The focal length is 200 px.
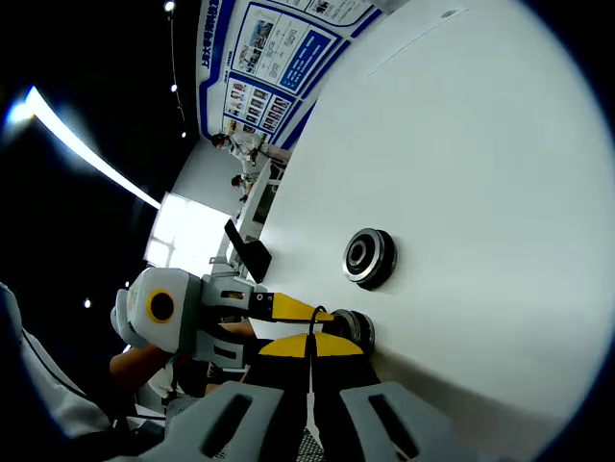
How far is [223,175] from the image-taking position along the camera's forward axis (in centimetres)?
387.9

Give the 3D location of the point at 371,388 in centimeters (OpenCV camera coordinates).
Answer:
(2.0, 5.0, 5.2)

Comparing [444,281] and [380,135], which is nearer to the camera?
[444,281]

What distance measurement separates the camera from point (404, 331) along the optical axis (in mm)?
105

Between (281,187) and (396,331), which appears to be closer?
(396,331)

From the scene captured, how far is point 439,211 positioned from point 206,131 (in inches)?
182.94

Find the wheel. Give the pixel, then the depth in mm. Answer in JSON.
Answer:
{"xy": [356, 327], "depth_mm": 120}

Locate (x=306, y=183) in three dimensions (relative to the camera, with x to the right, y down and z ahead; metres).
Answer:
(-0.011, -0.113, 0.406)

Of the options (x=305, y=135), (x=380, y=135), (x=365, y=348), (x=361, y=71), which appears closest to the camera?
(x=365, y=348)

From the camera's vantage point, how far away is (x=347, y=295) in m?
0.168

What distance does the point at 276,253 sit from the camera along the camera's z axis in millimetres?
413

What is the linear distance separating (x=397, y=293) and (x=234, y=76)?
3.165m

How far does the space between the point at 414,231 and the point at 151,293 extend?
0.655 ft

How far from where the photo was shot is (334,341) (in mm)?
95

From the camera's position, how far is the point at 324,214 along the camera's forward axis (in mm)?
272

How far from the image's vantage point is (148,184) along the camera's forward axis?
2.761 m

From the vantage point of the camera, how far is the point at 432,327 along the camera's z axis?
0.089m

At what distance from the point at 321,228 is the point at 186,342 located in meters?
0.204
